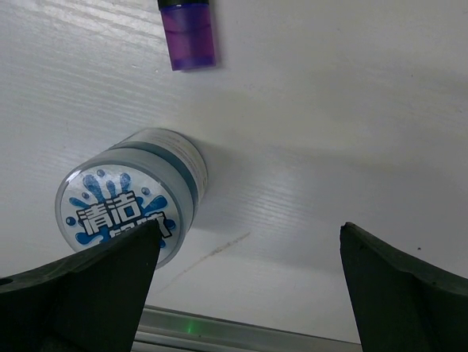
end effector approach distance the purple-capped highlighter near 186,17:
9.7cm
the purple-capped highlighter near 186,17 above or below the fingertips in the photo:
above
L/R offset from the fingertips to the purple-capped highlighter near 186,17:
3.6cm to the left
